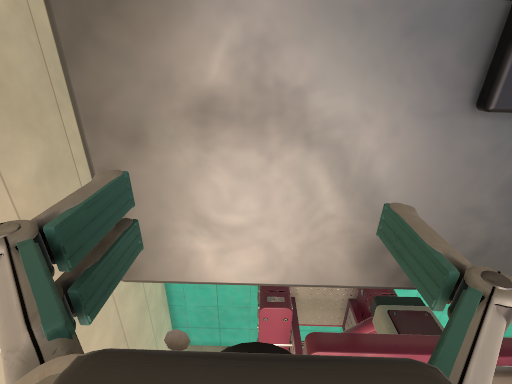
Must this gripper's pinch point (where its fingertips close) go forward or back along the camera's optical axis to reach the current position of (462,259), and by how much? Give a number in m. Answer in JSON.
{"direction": "back", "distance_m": 0.041}

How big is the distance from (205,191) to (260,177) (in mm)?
51

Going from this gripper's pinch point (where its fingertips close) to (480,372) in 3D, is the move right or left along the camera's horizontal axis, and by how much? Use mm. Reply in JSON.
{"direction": "right", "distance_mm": 50}

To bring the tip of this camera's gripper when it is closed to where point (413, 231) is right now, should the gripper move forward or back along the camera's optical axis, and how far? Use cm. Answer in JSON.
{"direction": "back", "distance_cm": 2.7}

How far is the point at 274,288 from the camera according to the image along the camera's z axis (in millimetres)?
1011

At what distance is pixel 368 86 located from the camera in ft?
0.641

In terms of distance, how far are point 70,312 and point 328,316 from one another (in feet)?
4.086

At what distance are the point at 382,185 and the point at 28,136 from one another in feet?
2.263

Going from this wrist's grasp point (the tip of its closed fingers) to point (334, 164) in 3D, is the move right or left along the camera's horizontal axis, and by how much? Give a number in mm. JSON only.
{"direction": "right", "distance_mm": 65}

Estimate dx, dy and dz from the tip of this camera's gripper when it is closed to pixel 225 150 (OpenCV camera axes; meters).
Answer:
(-0.026, -0.046, 0.086)

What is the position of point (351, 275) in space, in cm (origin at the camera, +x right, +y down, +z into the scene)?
(9.9, 8.6, 27.3)

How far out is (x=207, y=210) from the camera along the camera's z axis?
24.3cm

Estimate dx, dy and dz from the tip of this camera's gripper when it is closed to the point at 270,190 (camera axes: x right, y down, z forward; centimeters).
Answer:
(1.2, -1.3, 10.1)

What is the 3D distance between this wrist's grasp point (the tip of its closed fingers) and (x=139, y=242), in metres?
0.063

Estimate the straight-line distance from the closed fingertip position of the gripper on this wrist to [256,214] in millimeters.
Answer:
112

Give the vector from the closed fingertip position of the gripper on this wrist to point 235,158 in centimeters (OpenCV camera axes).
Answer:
(-1.8, -3.9, 8.9)

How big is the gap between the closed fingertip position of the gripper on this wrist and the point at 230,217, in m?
0.117

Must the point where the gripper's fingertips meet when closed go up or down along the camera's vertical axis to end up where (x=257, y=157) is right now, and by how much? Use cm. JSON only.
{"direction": "up", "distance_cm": 4.0}

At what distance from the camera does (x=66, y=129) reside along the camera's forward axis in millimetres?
674

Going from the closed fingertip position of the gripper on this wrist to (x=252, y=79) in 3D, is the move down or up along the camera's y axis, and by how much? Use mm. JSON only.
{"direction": "up", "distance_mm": 94}
